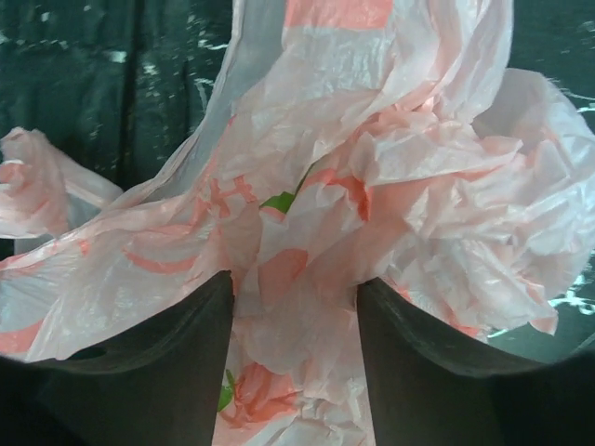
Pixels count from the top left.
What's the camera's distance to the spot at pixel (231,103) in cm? 19.3
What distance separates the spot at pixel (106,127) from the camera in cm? 19.5
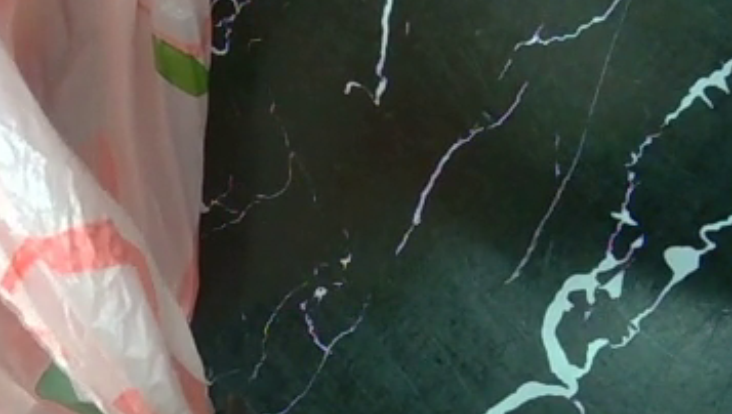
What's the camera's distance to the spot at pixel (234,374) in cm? 27.3
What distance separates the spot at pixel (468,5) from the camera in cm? 21.5
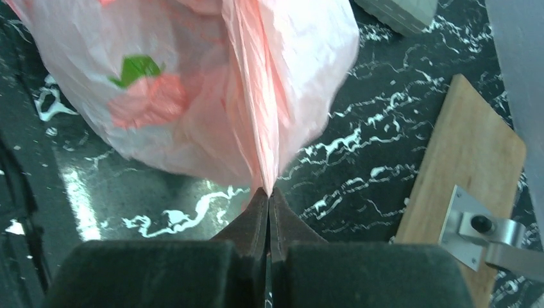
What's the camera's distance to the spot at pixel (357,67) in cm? 37.5
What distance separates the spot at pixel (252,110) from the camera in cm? 12.4
